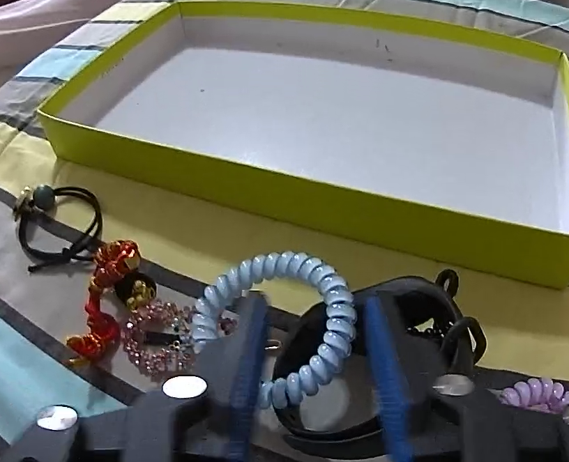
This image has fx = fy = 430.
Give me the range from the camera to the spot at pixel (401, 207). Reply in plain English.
5.8 inches from the camera.

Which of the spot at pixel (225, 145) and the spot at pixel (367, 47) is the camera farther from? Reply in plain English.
The spot at pixel (367, 47) is further.

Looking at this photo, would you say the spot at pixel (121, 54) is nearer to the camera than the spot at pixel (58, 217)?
No

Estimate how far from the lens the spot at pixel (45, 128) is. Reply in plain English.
Estimated at 8.4 inches.

